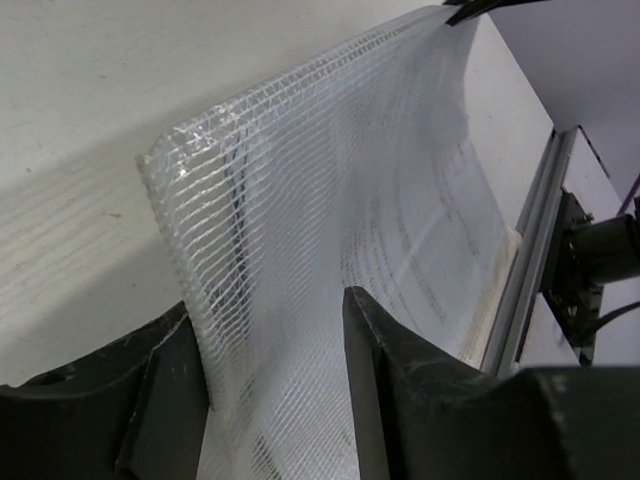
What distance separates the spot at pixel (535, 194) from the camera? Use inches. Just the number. 20.2
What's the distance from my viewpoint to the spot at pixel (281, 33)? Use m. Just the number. 0.292
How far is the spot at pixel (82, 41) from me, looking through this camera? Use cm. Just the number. 19.6
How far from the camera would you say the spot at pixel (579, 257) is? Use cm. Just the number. 47.4
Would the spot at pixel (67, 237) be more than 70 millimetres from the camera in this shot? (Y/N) Y
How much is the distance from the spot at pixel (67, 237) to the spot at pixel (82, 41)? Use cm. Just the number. 9.1
